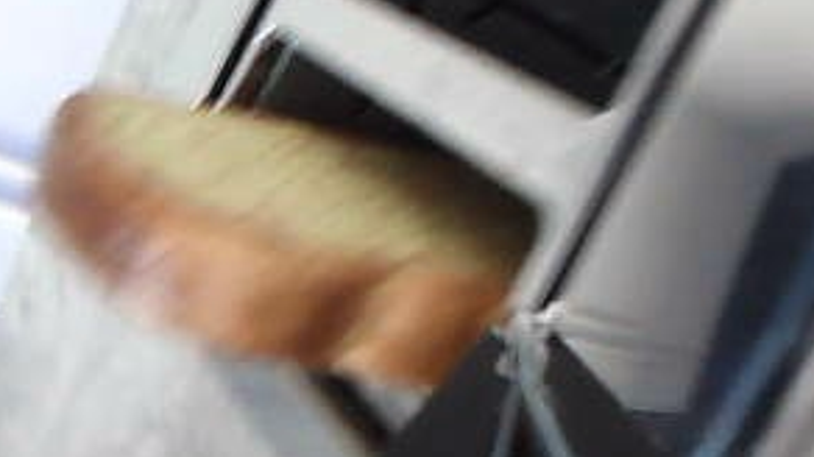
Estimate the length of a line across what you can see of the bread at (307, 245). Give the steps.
Actual size ≈ 8.9 cm
Edge pixels: (40, 185), (505, 291)
Size in the image = √((505 − 40)² + (291 − 185)²) = 477 px
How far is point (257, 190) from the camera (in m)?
0.226
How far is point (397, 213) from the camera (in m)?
0.239
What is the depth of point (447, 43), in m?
0.246
